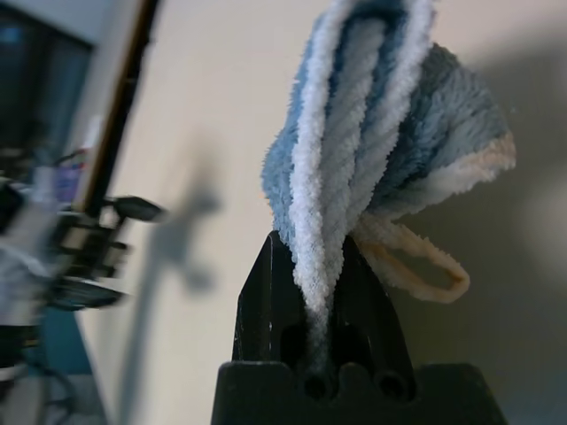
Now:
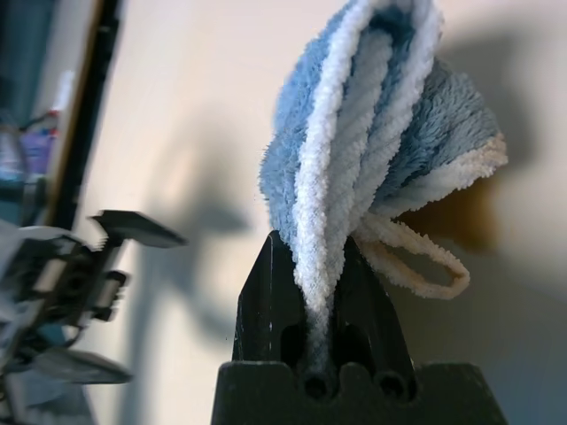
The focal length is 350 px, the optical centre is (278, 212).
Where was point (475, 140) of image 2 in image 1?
moved
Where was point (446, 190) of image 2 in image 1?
on the gripper
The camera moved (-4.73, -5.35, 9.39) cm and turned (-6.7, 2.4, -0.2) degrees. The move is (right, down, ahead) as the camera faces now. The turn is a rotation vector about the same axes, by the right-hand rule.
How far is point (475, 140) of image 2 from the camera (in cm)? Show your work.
Match in image 1: it moved, so can't triangulate
Depth ≈ 10.0 cm
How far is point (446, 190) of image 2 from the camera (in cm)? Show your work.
Match in image 1: it moves with the camera, so can't triangulate
Depth ≈ 10.5 cm
